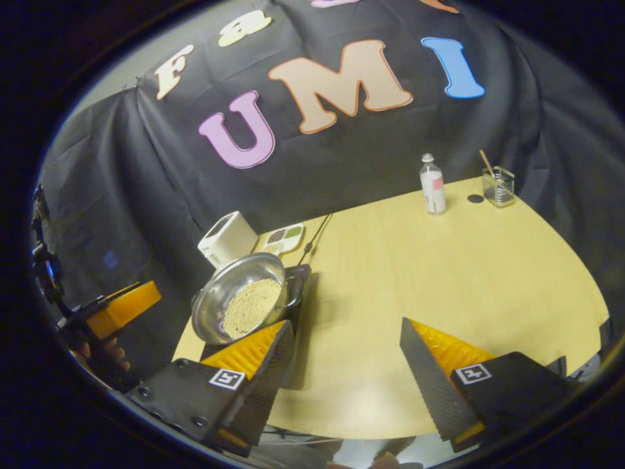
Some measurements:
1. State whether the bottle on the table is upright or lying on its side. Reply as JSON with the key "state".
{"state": "upright"}
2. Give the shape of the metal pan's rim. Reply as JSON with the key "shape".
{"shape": "round"}
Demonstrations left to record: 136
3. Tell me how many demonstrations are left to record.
There are 136 demonstrations left to record.
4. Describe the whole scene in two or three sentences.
A light wooden table stands in front of a black curtain decorated with large colorful letters. On the table are a metal pan holding pale, grain-like pieces, a white boxy object, a bottle, and a clear container with items in it. Two black and orange gripper fingers reach in from the bottom of the view.
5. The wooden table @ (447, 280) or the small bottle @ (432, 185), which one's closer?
The wooden table, I think.
